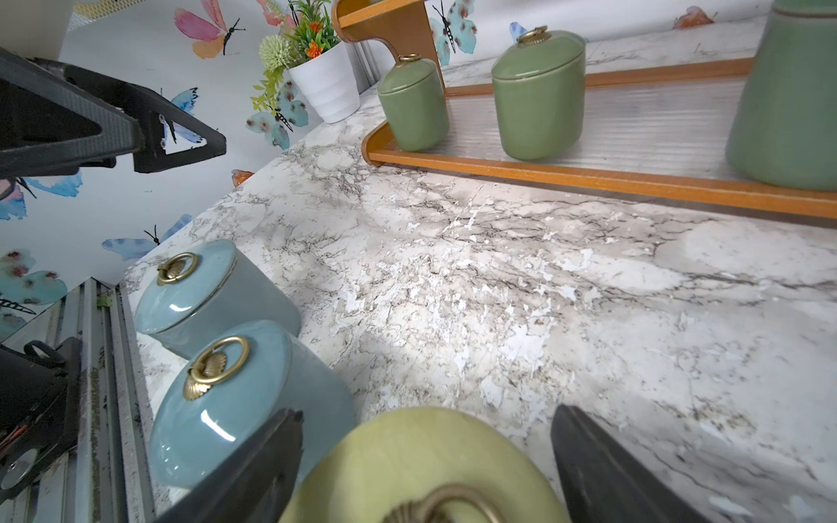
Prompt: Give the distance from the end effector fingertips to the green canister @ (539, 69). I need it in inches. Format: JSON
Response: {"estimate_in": 9.5}

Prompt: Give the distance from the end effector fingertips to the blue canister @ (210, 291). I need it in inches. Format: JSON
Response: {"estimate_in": 7.0}

